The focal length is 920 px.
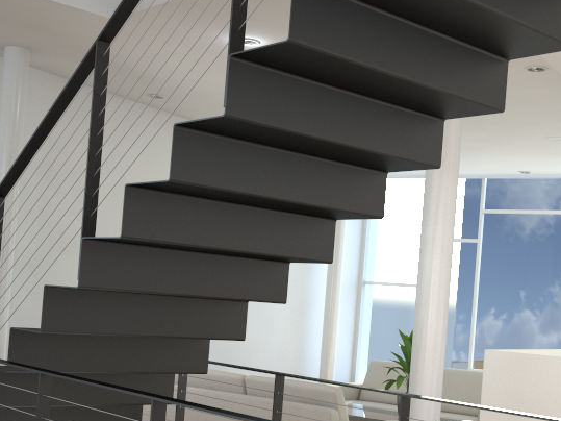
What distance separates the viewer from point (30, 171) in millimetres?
6158

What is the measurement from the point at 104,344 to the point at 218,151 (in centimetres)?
121

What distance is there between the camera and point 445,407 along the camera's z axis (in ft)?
23.9

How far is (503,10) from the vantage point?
2.56 metres

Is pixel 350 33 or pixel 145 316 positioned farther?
pixel 145 316

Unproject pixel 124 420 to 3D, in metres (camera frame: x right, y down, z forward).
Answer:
(-0.73, 0.98, 4.28)

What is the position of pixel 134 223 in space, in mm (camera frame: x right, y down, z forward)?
(-459, 42, 2925)

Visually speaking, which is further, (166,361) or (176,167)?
(166,361)

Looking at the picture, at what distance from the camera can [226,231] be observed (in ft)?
10.4

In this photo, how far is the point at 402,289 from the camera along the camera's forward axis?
31.8 feet

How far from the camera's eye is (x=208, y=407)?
2390 mm

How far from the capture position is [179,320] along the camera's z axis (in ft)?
11.9

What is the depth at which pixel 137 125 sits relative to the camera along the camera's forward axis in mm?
7021

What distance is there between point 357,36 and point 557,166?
20.2 feet

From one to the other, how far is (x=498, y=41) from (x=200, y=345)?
6.18 feet

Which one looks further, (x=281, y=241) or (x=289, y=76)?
(x=281, y=241)

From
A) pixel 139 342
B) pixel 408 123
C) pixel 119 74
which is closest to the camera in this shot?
pixel 408 123

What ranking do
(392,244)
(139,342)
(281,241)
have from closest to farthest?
(281,241) → (139,342) → (392,244)

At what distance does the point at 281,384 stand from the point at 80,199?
320 centimetres

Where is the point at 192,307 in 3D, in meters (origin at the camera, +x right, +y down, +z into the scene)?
(-0.35, 0.39, 3.65)

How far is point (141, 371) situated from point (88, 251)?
2.82 ft

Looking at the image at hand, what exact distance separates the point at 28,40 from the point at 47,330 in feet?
8.97

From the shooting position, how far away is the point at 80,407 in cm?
413
